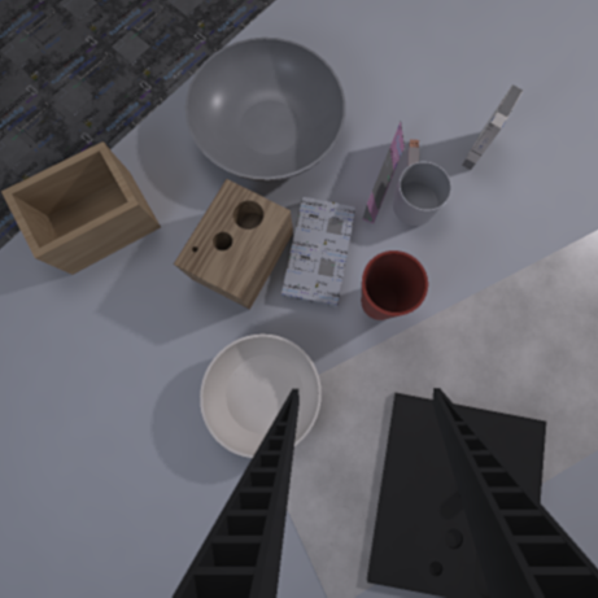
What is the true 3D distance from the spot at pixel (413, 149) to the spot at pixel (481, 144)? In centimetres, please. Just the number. 8.8
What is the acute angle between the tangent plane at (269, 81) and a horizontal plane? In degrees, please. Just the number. 31
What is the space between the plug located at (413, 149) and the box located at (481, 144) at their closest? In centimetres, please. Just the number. 5.7
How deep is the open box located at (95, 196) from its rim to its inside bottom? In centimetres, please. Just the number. 6.3
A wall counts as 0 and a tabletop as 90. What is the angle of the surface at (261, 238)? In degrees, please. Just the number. 90
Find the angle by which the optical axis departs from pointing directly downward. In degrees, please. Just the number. 11
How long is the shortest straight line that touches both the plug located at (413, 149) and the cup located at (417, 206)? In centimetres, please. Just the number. 1.9
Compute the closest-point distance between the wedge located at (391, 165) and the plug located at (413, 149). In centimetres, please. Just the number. 0.5
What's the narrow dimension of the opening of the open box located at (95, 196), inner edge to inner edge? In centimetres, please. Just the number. 7.0
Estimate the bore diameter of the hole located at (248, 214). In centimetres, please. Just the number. 3.3
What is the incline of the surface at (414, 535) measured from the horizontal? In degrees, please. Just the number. 0
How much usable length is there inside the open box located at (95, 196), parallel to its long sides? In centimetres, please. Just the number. 10.0
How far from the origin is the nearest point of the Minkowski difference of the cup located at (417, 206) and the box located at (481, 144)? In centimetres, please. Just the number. 5.4
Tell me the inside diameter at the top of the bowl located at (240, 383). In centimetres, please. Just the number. 12.1
